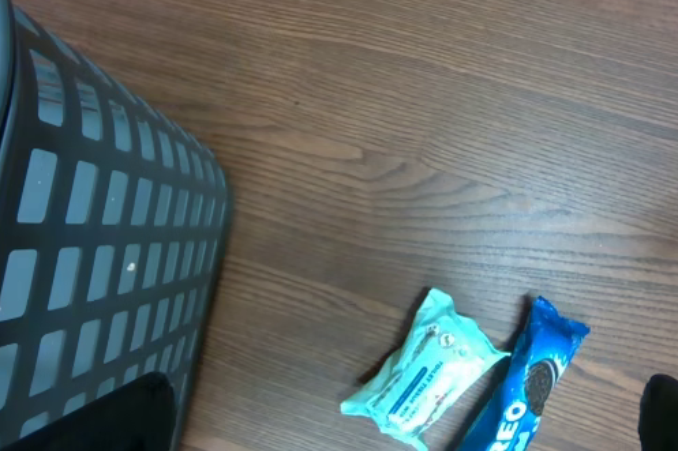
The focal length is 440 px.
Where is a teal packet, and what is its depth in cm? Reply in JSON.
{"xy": [446, 354], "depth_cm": 35.7}
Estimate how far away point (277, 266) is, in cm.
39.5
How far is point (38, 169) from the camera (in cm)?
16.1
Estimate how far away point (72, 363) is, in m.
0.20
